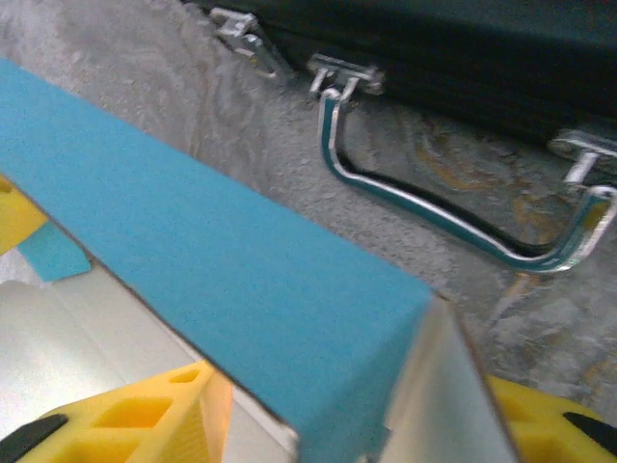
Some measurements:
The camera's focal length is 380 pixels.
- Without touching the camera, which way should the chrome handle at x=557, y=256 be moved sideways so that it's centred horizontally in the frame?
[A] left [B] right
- [A]
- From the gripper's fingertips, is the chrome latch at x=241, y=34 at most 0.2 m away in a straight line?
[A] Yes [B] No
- [A]
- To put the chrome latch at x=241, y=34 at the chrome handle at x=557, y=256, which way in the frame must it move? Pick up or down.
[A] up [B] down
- [B]
